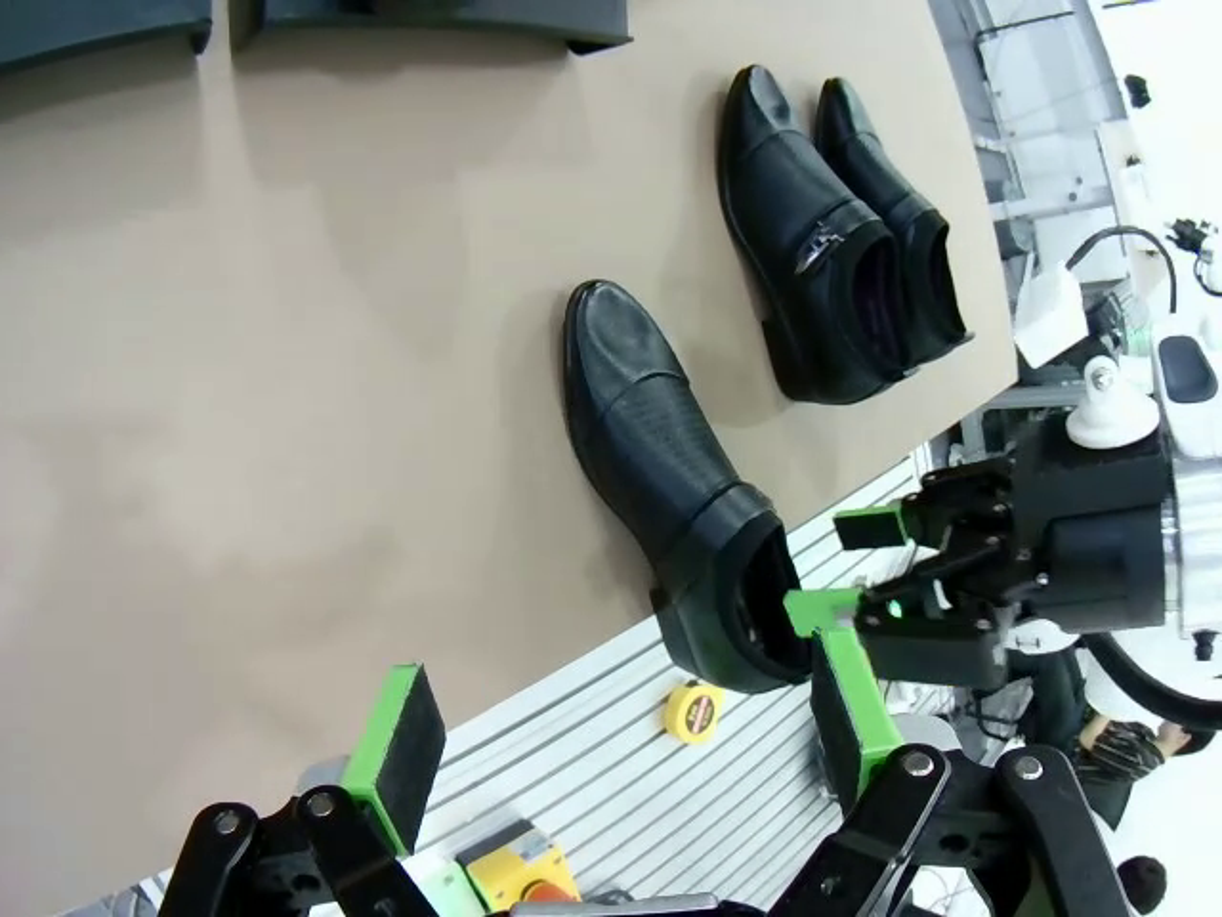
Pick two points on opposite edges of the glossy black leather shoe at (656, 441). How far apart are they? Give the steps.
Actual span ≈ 26.3 cm
Opposite edges: (582, 285), (773, 687)
Span in the image = sqrt((773 - 582)^2 + (687 - 285)^2) = 445 px
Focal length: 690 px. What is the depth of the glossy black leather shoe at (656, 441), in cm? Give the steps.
Distance = focal length * actual span / span in the image = 690 * 26.3 / 445 = 40.8 cm
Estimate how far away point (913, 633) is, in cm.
25.1
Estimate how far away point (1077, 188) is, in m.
1.85
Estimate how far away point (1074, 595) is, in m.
0.23
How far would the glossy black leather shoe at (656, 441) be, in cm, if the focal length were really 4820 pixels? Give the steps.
Distance = focal length * actual span / span in the image = 4820 * 26.3 / 445 = 284.9 cm
